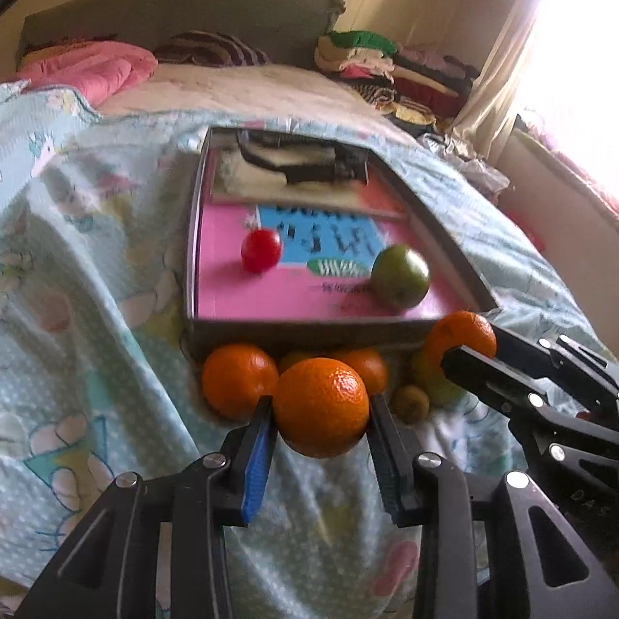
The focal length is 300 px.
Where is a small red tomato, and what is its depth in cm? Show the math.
Pixel: (262, 247)
Endpoints: (261, 228), (261, 272)
Apparent span = 272 - 228 = 44 px
True span: about 2.9 cm
Depth = focal length * true span / apparent span = 300 * 2.9 / 44 = 19.8 cm
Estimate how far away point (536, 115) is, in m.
1.198
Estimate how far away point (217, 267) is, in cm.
19.2
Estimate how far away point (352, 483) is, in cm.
14.0
